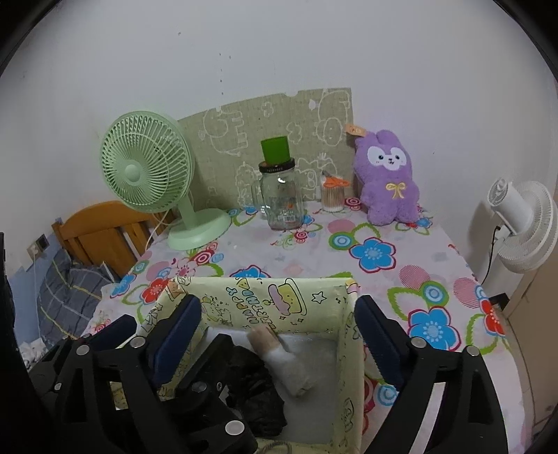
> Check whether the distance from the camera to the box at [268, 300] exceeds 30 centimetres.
No
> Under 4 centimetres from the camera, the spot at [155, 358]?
No
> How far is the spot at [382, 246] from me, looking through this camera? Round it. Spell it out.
Thirty-six centimetres
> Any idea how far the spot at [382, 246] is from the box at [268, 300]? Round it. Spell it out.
Twenty-five centimetres
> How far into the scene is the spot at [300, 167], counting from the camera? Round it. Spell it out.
Fifty-two centimetres
